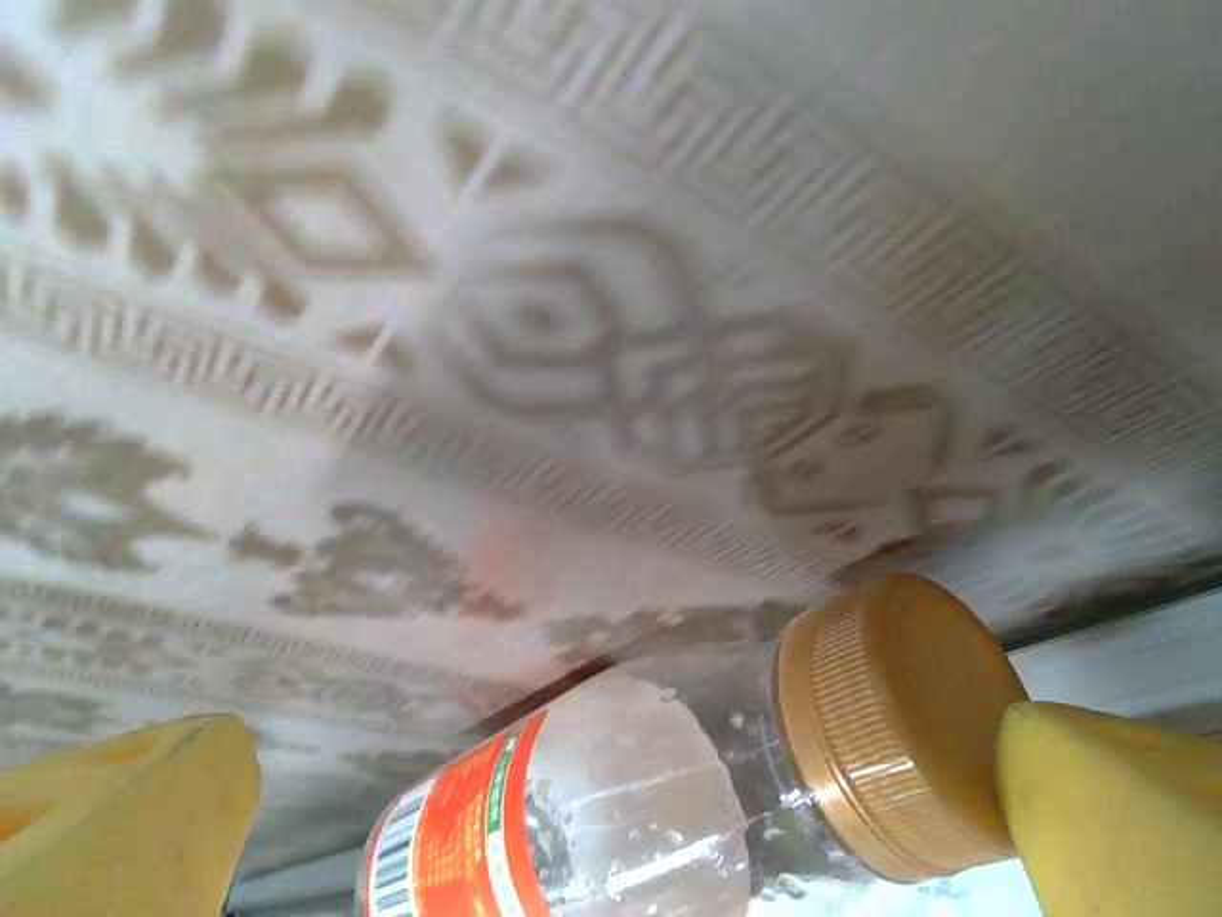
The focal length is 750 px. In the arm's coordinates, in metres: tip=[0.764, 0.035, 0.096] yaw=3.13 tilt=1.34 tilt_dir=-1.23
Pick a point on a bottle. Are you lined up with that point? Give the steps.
Bottle: pixel (799, 774)
Where the gripper would land, going straight down: (772, 774)
Offset right in the image ≈ 0.003 m
Offset up in the image ≈ -0.001 m
Image right, in the arm's axes = (cos(yaw), sin(yaw)) = (cos(3.13), sin(3.13)) = (-1.000, 0.012)
Image up, in the arm's axes = (-sin(yaw), cos(yaw)) = (-0.012, -1.000)
Move = offset right * image right + offset up * image up = 0.003 * (-1.000, 0.012) + (-0.001) * (-0.012, -1.000) = (-0.003, 0.001) m
Target = tip + move = (0.764, 0.035) + (-0.003, 0.001) = (0.761, 0.036) m
Length of the move = sqrt((-0.003)^2 + 0.001^2) = 0.003 m
Lined up (within 0.02 m)? 0.003 < 0.02, so yes
